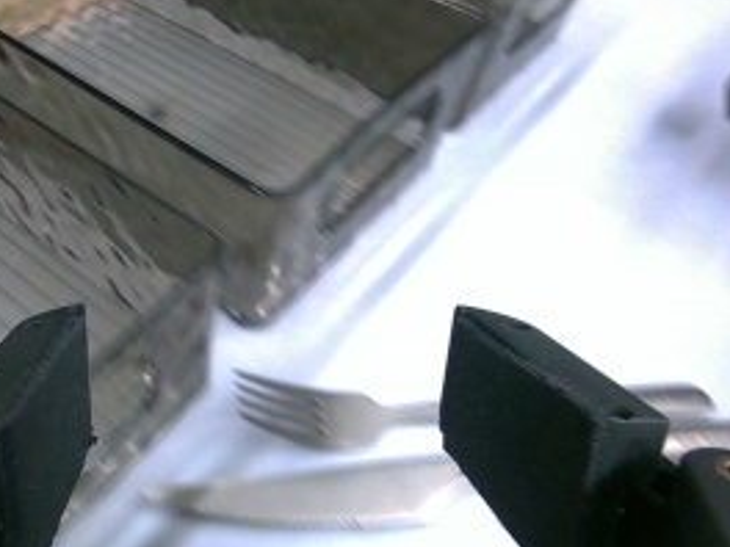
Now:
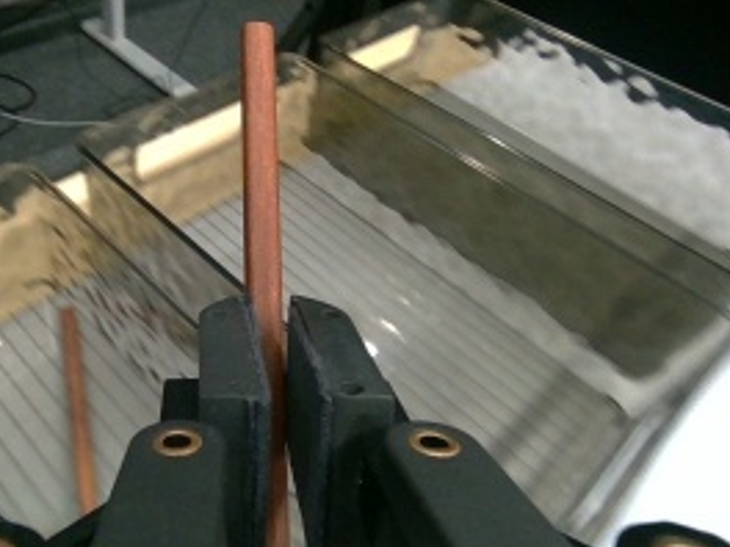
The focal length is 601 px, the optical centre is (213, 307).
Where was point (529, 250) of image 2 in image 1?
[326, 14]
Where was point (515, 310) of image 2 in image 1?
[328, 84]
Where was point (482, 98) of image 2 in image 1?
out of view
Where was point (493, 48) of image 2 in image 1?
out of view
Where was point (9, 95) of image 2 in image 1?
out of view
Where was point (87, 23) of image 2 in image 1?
out of view
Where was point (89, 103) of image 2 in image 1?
out of view
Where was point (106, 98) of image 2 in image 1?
hidden
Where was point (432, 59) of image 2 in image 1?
out of view
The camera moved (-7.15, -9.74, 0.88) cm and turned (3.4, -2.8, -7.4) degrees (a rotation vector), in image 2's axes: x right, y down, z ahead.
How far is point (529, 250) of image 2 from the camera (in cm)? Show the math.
In image 1: (326, 14)
Lens distortion: small
Corrected for the turn = (326, 14) rotated by (-3.4, 2.8, 7.4) degrees = (387, 72)
Parallax in y = 72 - 250 = -178 px
Pixels from centre = 72 - 307 = -235 px
Depth = (focal length · move down - pixels from centre · move ahead) / parallax = (601 · (-9.74) - (-235) · 0.88) / (-178) = (-5853.74 - (-206.8)) / (-178) = -5646.94 / (-178) = 31.7 cm
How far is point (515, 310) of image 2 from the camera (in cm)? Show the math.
In image 1: (328, 84)
Lens distortion: small
Corrected for the turn = (328, 84) rotated by (-3.4, 2.8, 7.4) degrees = (382, 140)
Parallax in y = 140 - 310 = -170 px
Pixels from centre = 140 - 307 = -167 px
Depth = (focal length · move down - pixels from centre · move ahead) / parallax = (601 · (-9.74) - (-167) · 0.88) / (-170) = (-5853.74 - (-146.96)) / (-170) = -5706.78 / (-170) = 33.6 cm
